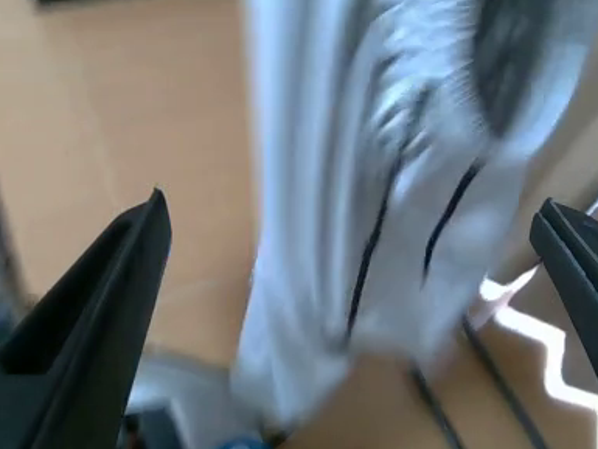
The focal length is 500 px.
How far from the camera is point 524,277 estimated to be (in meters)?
1.05

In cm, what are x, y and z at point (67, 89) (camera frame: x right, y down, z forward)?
(-64.7, -37.8, 144.4)

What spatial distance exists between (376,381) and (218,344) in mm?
341

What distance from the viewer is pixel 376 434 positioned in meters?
0.95

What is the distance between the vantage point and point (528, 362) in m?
1.02

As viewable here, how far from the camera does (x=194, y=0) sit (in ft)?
5.31

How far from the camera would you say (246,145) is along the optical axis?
4.358 ft

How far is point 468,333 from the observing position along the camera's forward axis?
1.06 meters

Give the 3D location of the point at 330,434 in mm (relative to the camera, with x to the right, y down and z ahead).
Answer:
(61, 404, 954)

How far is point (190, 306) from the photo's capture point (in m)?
1.11

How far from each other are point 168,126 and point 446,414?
3.226 feet

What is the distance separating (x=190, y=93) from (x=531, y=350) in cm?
108.1

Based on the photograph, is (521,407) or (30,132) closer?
(521,407)

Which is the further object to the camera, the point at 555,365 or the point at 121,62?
the point at 121,62

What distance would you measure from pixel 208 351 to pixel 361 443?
1.192 ft

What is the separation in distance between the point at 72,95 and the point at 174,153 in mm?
371

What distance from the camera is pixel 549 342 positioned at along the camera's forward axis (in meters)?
1.02

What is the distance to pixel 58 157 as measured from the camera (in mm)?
1325

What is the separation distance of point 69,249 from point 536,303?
3.455ft

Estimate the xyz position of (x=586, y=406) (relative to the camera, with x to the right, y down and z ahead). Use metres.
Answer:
(0.578, 0.366, 0.975)
